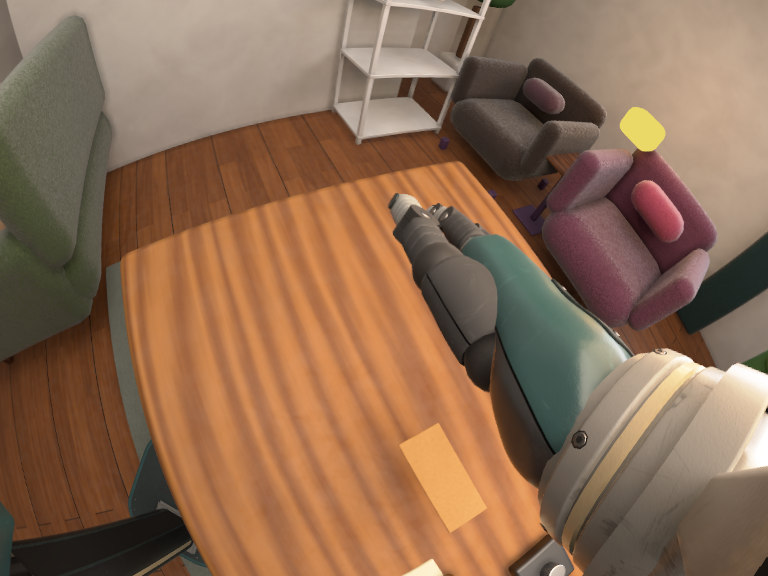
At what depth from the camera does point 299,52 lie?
5.333ft

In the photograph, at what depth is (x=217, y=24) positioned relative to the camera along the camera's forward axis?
1204 millimetres

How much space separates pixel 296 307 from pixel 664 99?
10.077ft

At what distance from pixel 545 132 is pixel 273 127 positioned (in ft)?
5.56

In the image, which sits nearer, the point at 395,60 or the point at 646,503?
the point at 646,503

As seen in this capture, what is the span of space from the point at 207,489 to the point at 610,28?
3.62 m

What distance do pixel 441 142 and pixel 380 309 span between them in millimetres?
1927

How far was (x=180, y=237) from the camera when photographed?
53.6cm

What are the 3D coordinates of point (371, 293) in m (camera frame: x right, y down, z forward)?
(-0.021, 0.009, 0.561)

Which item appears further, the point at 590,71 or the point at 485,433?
the point at 590,71

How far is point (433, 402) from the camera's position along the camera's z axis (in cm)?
49.1

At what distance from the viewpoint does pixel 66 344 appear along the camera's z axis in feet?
3.39

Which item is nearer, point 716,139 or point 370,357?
point 370,357

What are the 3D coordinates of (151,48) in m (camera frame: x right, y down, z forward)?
(-1.242, -1.279, 1.098)

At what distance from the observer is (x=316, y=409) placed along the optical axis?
0.45 meters

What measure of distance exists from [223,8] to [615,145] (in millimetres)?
3146

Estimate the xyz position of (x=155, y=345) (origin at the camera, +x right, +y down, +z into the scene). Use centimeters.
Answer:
(-37.1, 9.3, 43.6)

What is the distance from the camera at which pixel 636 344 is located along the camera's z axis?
1706 millimetres

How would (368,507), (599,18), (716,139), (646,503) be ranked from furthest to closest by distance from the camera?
(599,18)
(716,139)
(368,507)
(646,503)

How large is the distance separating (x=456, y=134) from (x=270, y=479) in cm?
251.7

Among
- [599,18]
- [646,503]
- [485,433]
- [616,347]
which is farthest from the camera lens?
[599,18]

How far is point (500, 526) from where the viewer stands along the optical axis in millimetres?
405

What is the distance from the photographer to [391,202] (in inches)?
6.74
